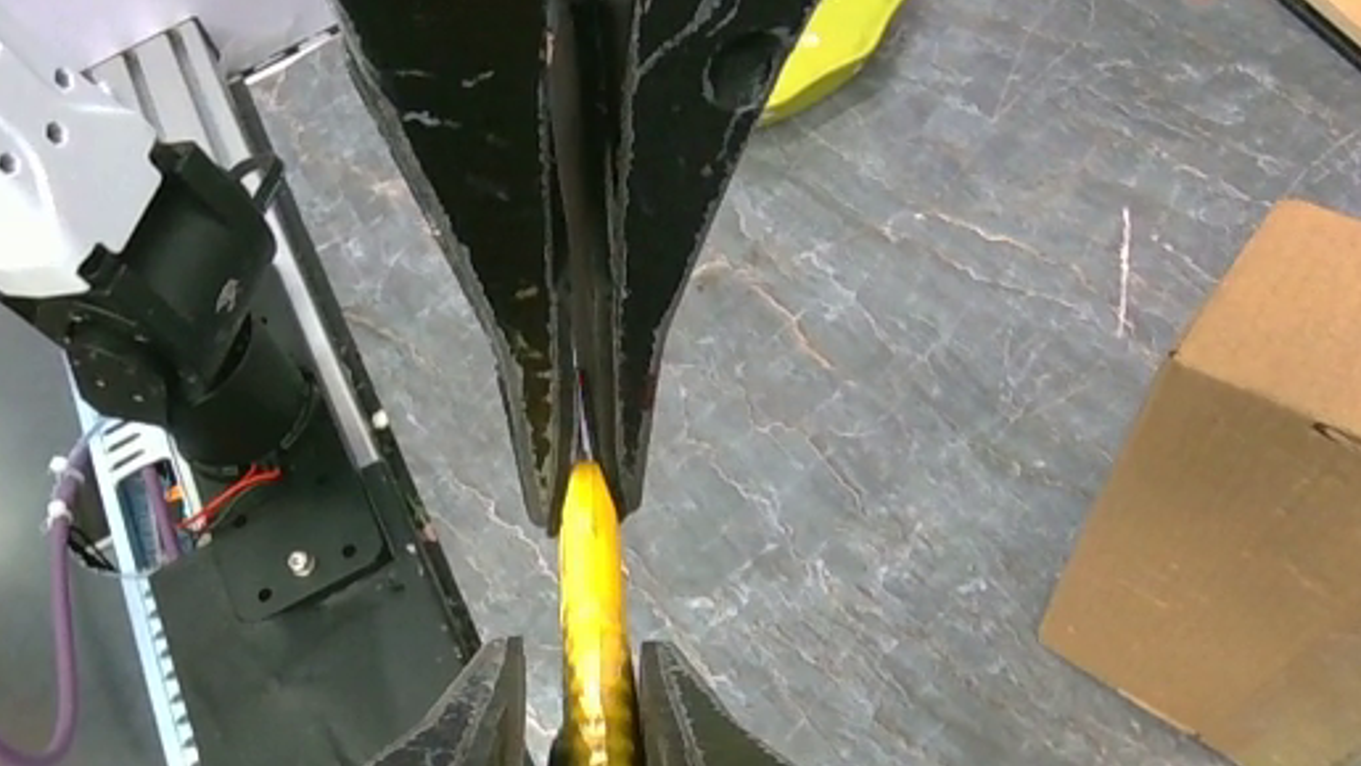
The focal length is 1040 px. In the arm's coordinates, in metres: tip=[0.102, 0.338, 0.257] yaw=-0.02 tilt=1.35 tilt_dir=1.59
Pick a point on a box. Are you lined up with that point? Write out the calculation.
Box: at (1253, 577)
Spot straight below the gripper: (582, 664)
Error right in the picture ≈ 0.148 m
Error up in the picture ≈ 0.057 m
Picture right, in the arm's axes = (cos(yaw), sin(yaw)) = (cos(-0.02), sin(-0.02)) = (1.000, -0.020)
Picture up, in the arm's axes = (-sin(yaw), cos(yaw)) = (0.020, 1.000)
Move = error right × picture right + error up × picture up = 0.148 × (1.000, -0.020) + 0.057 × (0.020, 1.000) = (0.149, 0.054) m
New position = tip + move = (0.102, 0.338) + (0.149, 0.054) = (0.251, 0.392) m
Length of the move = √(0.149² + 0.054²) = 0.158 m
Lined up (within 0.02 m)? 0.158 ≥ 0.02, so no
